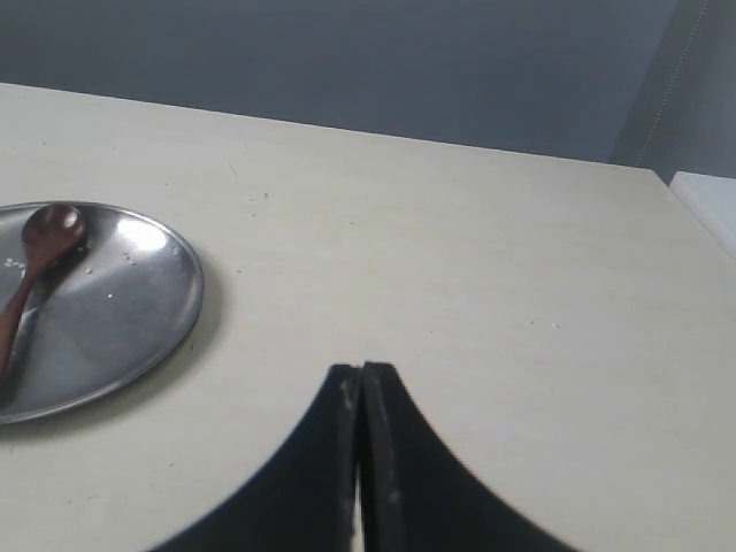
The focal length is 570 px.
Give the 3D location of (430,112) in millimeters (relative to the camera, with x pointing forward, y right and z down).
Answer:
(933, 106, -233)

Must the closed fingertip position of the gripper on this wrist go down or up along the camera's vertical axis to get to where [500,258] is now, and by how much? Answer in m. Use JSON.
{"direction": "up", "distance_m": 0.028}

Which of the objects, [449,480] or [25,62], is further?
[25,62]

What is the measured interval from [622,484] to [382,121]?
72.3 centimetres

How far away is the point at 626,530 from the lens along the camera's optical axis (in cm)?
29.7

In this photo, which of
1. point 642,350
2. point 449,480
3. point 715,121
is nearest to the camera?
point 449,480

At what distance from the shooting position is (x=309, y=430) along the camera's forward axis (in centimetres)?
8.7

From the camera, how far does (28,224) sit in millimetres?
409

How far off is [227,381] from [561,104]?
2.564 feet

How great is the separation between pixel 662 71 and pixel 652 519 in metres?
0.797

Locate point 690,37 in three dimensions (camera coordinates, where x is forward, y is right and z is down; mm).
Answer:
(871, 494, -329)

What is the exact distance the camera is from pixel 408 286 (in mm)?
438

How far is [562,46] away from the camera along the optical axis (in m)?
0.874

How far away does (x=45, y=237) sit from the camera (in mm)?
400

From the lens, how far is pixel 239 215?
485 mm

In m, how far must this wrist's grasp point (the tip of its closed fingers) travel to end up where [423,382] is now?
0.248

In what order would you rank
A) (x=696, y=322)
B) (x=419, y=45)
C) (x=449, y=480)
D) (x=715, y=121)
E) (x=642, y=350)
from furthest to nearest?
1. (x=715, y=121)
2. (x=419, y=45)
3. (x=696, y=322)
4. (x=642, y=350)
5. (x=449, y=480)

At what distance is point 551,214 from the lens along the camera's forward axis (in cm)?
56.4

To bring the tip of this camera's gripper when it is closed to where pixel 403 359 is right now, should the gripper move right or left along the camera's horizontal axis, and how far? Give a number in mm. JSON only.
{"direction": "right", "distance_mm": 25}

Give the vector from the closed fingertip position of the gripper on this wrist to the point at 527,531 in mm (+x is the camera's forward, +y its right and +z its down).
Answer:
(-57, 18, -1)

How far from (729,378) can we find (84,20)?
911 mm

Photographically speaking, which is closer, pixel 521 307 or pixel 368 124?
pixel 521 307

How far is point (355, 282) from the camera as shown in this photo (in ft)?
1.419

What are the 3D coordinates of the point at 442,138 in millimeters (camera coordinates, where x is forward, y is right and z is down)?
(960, 129, -195)

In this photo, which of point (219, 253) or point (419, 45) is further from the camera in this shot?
point (419, 45)

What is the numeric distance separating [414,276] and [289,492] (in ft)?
1.255
